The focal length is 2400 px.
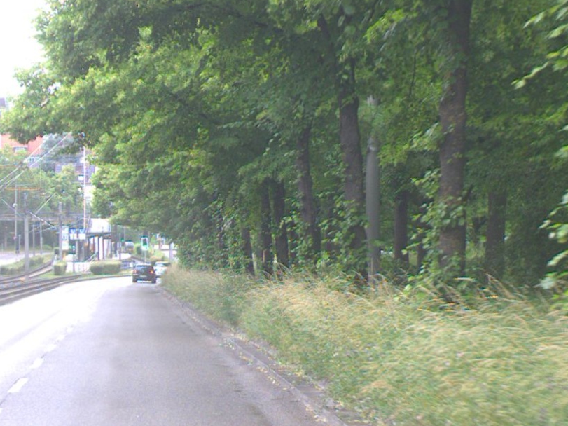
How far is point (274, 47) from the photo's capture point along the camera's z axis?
40.6 m

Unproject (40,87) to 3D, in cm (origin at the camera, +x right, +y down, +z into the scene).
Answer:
(-541, -278, 5318)

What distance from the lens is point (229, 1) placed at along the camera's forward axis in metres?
37.4

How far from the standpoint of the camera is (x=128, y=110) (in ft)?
168

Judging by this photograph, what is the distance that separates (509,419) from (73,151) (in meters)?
39.9

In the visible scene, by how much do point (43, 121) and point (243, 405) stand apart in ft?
92.6

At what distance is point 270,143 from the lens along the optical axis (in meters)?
53.0

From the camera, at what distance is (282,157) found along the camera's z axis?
5216 cm

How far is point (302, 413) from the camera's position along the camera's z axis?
23.9 m

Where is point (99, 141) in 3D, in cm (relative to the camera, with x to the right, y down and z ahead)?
(-414, -160, 5358)

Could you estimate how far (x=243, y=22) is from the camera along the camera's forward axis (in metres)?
37.3

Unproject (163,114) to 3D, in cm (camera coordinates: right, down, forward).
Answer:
(-293, -238, 5841)

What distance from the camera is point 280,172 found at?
2027 inches

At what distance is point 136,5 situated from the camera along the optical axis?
3650cm
